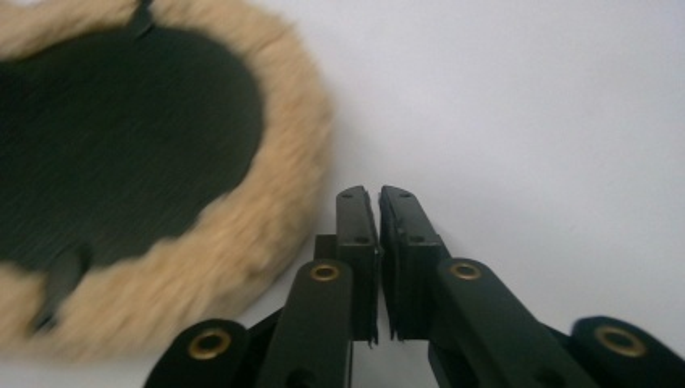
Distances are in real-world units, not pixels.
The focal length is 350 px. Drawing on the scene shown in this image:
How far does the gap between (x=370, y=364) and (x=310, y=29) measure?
14.5 cm

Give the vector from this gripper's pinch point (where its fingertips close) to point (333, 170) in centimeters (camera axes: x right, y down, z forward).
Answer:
(-1.2, -1.5, 0.9)

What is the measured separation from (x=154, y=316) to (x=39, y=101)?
0.098 m

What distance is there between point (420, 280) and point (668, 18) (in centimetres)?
20.7

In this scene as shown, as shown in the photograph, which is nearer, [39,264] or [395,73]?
[39,264]

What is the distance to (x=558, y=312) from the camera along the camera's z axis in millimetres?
108

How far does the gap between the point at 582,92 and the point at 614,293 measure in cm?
8.7

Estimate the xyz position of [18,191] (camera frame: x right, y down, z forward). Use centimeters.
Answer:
(-9.4, -0.1, 10.1)

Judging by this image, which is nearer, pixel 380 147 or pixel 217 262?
pixel 217 262

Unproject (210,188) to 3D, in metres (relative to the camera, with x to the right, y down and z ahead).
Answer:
(-0.038, -0.002, 0.103)

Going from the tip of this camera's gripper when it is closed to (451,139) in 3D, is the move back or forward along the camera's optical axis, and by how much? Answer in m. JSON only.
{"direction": "forward", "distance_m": 0.025}

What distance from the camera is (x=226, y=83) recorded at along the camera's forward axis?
5.18 inches

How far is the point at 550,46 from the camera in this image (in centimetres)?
16.4

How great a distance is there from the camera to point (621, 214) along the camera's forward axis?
124 mm

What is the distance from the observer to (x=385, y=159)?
0.132 meters

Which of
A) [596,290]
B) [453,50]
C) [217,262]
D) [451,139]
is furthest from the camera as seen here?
[453,50]

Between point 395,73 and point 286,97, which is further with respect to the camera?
point 395,73

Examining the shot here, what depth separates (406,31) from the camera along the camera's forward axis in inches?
6.53

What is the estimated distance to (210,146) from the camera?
0.114 metres

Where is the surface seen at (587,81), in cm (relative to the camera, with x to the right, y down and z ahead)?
(10.8, -4.9, 15.4)

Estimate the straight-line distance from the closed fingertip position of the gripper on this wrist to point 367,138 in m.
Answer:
0.037

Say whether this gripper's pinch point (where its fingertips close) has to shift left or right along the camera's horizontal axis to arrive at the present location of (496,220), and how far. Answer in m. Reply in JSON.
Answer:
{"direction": "right", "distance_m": 0.045}

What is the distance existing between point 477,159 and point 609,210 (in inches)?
1.93

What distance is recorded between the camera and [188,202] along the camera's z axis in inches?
3.93

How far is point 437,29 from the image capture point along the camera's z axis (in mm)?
167

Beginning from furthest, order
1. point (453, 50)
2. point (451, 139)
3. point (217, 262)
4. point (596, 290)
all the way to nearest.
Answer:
point (453, 50), point (451, 139), point (596, 290), point (217, 262)

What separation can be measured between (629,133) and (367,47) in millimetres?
115
